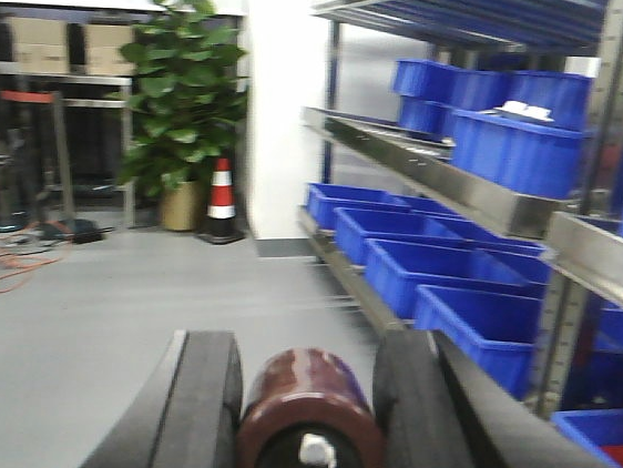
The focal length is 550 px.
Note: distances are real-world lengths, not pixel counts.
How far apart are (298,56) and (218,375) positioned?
9.696 ft

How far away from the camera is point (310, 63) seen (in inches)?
114.28

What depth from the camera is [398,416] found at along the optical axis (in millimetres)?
93

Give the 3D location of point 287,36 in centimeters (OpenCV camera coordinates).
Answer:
(-12.5, -103.7, 285.0)

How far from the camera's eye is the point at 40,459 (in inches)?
62.90

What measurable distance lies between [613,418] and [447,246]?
1135 mm

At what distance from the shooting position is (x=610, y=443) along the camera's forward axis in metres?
1.115

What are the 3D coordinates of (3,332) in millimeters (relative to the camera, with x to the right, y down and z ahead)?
(-1245, 397, 2237)

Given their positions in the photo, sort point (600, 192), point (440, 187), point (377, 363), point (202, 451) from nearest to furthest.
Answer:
1. point (202, 451)
2. point (377, 363)
3. point (600, 192)
4. point (440, 187)

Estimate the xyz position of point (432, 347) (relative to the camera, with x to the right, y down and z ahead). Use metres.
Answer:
(0.024, 0.022, 0.109)

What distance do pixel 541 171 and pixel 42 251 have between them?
2.768m

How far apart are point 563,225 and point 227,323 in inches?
64.30

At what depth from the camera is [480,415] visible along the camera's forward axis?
0.085m

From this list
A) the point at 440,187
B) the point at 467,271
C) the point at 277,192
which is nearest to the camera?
the point at 440,187

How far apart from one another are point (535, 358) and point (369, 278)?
0.940 meters

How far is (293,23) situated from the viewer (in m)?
2.832

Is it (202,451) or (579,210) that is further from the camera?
(579,210)

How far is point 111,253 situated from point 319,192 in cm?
126.4

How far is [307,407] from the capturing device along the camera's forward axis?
96 mm

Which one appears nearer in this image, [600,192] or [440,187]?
[600,192]

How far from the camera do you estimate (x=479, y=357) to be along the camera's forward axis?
55.49 inches

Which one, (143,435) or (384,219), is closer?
(143,435)

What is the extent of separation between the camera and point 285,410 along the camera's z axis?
0.313 feet
